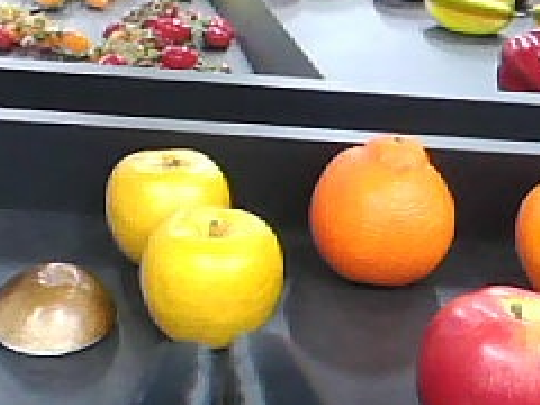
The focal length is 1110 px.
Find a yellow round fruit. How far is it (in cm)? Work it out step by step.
Location: (210, 273)
Endpoints: (140, 277), (282, 277)
Apparent size = 282 - 140 = 142 px
Physical size: about 8.2 cm
Distance = focal length * physical size / apparent size = 1110 * 8.2 / 142 = 64.1 cm
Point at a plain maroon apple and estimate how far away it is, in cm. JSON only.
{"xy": [520, 374], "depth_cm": 52.7}
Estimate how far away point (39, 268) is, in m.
0.673
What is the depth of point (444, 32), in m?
1.330
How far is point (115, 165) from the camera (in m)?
0.791
